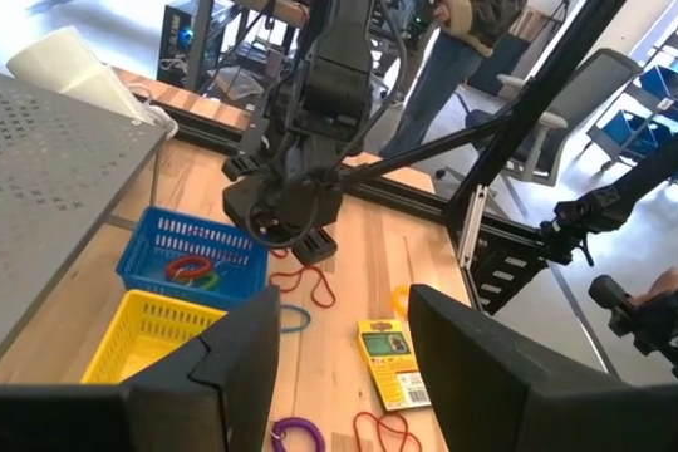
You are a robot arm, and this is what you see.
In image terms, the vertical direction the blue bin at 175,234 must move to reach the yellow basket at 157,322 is down.
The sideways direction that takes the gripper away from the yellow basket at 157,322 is right.
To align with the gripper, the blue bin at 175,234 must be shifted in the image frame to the right.
